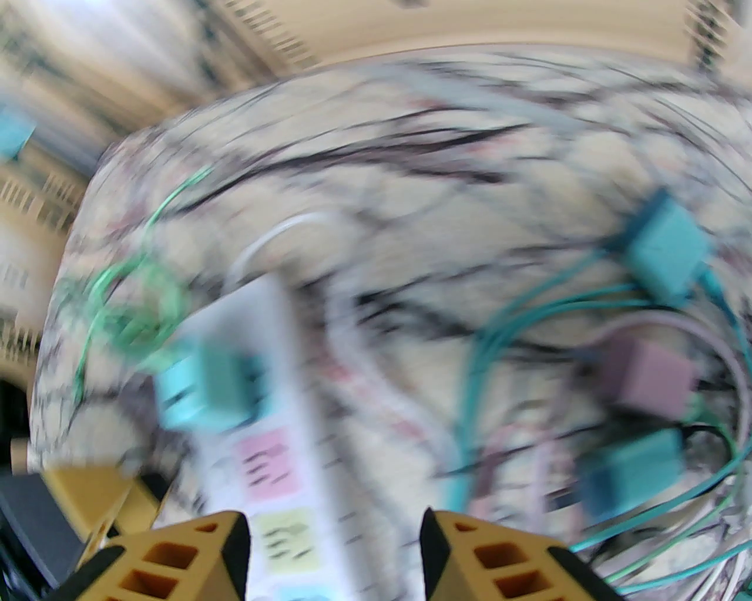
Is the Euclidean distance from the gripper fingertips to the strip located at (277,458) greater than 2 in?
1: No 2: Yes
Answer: 2
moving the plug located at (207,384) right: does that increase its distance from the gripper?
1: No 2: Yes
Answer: 1
